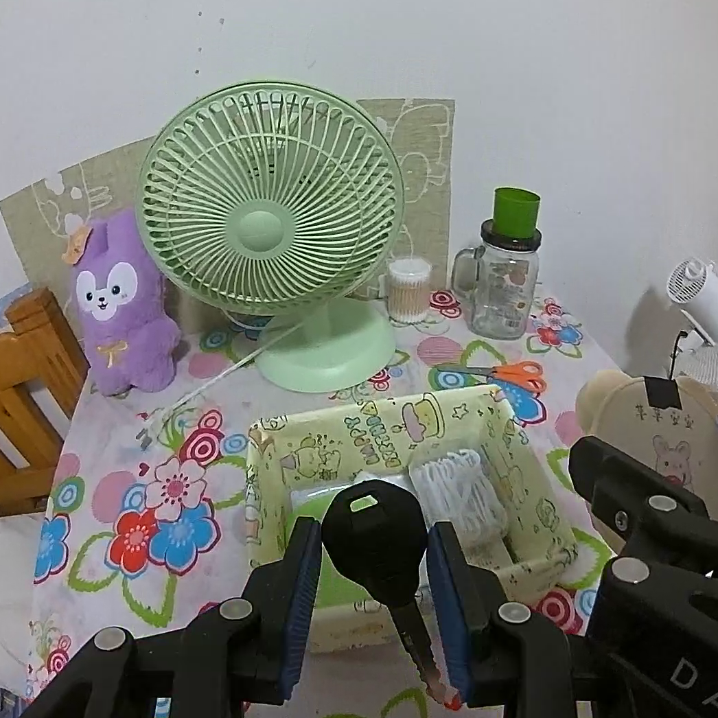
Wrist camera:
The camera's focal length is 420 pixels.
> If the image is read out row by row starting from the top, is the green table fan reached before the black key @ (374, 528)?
Yes
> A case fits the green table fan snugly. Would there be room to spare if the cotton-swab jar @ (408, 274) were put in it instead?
Yes
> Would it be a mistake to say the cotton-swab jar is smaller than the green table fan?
No
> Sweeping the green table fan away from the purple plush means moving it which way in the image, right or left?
Right
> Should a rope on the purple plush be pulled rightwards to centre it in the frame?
Yes
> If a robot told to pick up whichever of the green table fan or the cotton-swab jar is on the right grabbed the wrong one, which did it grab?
The green table fan
